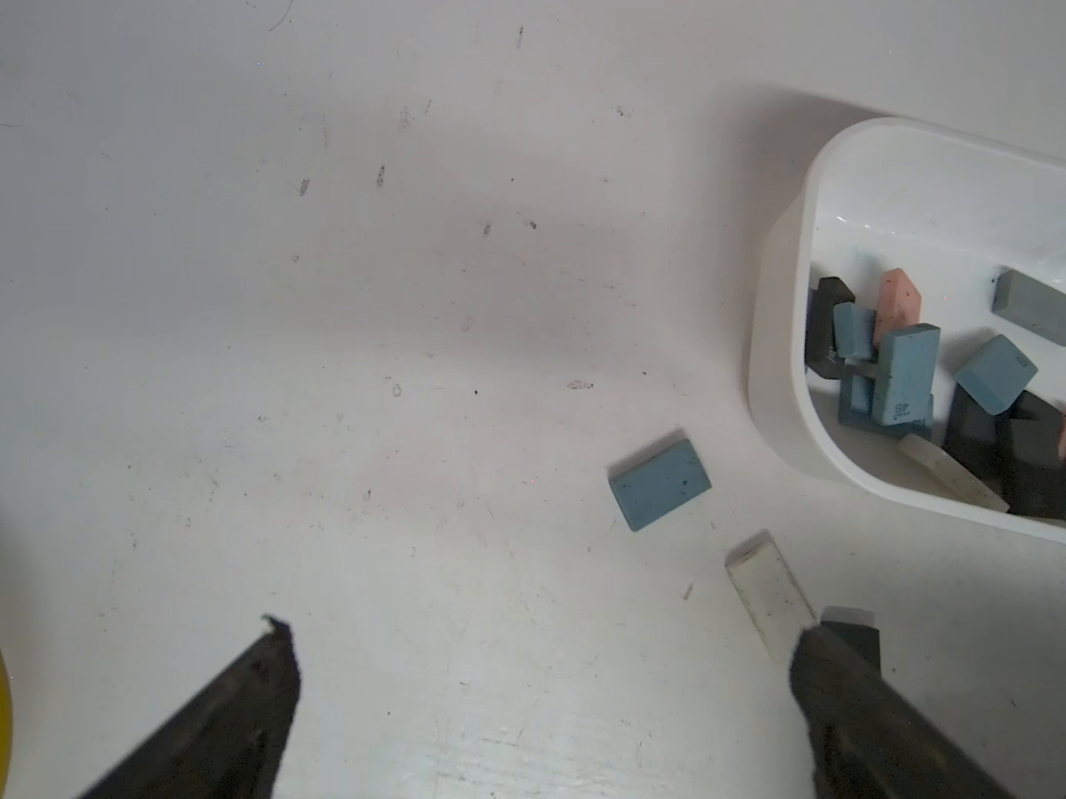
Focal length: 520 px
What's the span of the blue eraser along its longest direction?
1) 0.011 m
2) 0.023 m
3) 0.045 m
3) 0.045 m
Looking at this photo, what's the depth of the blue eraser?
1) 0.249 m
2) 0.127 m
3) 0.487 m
1) 0.249 m
